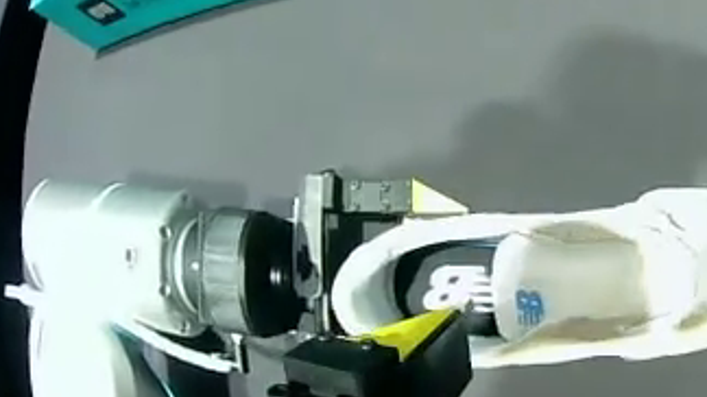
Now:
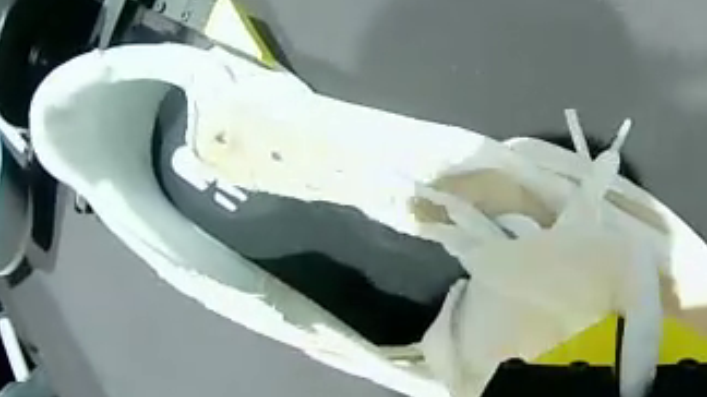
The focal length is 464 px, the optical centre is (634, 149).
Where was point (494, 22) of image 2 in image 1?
[594, 131]
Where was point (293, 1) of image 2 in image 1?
[442, 163]
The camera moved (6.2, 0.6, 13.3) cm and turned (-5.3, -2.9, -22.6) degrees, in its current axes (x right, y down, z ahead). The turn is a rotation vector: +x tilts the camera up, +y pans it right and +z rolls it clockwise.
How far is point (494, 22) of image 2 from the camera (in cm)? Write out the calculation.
Match in image 1: (594, 131)
Lens distortion: too large to triangulate
Depth by eye: about 19.2 cm
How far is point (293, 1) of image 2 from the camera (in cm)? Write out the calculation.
Match in image 1: (442, 163)
Lens distortion: too large to triangulate
Depth by eye: about 17.6 cm
